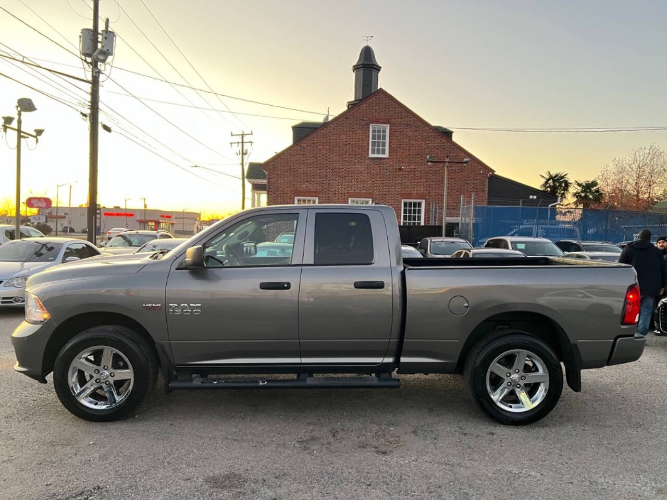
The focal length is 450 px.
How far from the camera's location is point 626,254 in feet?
24.0

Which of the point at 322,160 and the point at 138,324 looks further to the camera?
the point at 322,160

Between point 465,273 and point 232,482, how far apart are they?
2.48m

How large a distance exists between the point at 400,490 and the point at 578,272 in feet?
8.00

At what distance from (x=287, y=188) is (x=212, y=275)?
76.0 ft

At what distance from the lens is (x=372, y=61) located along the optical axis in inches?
1350

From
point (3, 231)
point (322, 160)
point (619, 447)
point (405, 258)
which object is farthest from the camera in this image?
point (322, 160)

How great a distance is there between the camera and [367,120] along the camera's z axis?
87.6 ft

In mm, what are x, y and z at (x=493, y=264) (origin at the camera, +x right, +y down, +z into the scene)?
(1924, 178, 5441)

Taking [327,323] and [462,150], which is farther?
[462,150]

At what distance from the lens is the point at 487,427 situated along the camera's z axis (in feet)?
13.2

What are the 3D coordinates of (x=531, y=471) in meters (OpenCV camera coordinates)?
(1.43, 1.60, 3.28)

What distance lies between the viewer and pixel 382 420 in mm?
4156

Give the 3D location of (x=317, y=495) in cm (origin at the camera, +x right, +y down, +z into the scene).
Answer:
(-10, 158, 292)

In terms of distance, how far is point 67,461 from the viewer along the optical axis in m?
3.33

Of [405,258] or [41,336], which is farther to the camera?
[405,258]

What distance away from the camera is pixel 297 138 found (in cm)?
3275

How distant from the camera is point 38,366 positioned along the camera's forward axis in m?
3.99

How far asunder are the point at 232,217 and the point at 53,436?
2332 mm

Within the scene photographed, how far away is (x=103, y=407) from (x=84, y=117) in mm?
15732

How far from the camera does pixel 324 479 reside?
3.12 metres

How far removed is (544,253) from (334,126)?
1693 centimetres

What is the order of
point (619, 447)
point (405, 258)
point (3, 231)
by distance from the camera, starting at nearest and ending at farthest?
point (619, 447), point (405, 258), point (3, 231)
